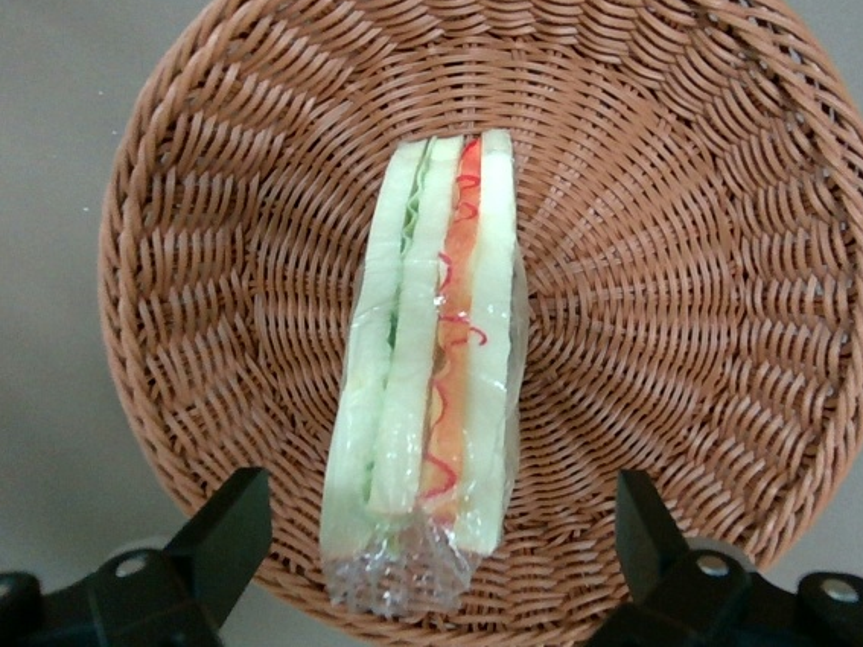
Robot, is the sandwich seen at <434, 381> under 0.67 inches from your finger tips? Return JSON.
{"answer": false}
